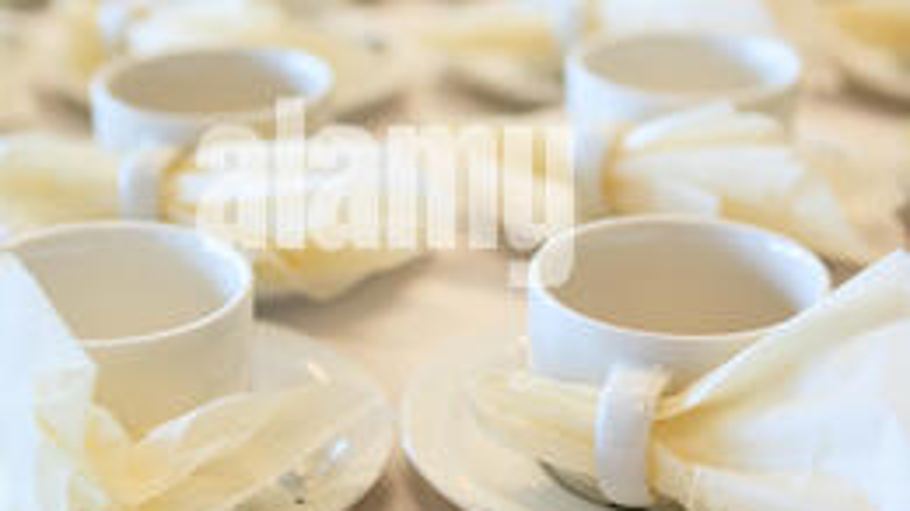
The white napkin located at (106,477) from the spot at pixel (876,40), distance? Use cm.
approx. 54.4 centimetres

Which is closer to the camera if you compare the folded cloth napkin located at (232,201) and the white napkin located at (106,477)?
the white napkin

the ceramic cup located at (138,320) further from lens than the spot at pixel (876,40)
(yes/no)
no

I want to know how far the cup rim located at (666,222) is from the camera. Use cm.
approx. 85.5 centimetres

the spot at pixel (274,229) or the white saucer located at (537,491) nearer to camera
the white saucer located at (537,491)

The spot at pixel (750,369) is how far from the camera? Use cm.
approx. 75.8 centimetres

